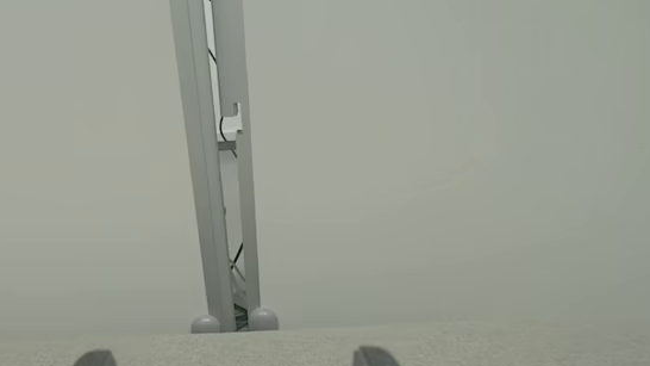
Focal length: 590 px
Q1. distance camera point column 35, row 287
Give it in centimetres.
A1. About 70.6 cm

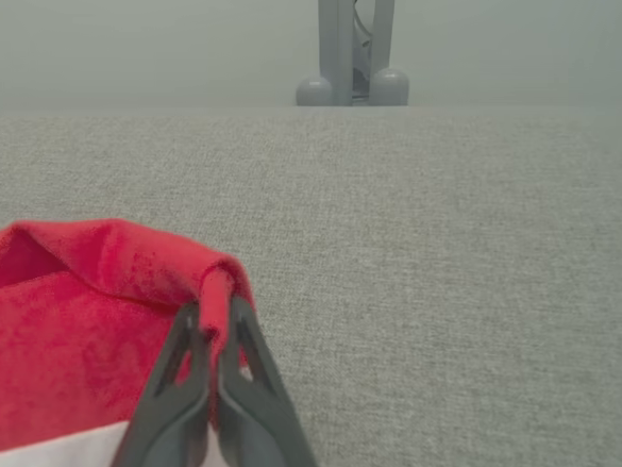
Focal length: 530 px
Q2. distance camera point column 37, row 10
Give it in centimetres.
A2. About 53.7 cm

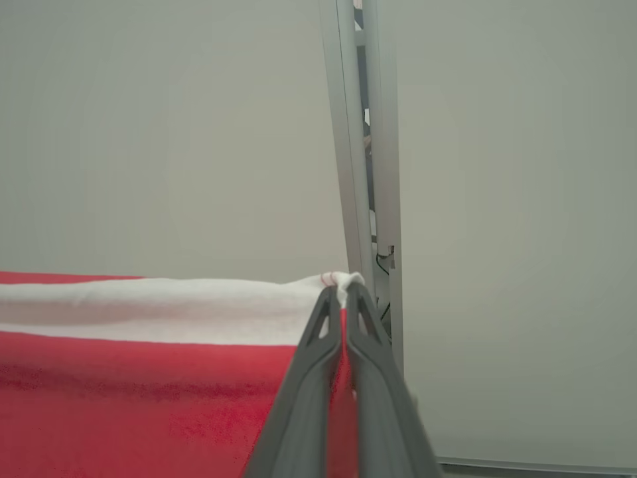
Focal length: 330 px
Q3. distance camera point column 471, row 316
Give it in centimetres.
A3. About 44.6 cm

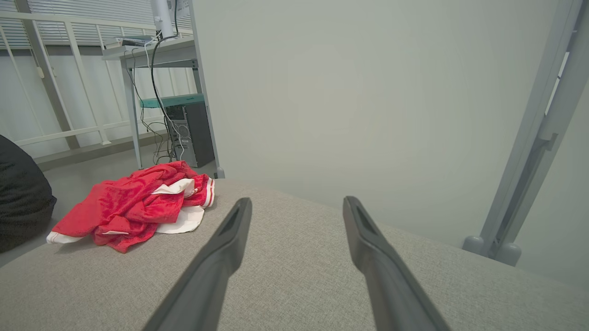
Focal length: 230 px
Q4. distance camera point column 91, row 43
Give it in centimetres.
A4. About 180.1 cm

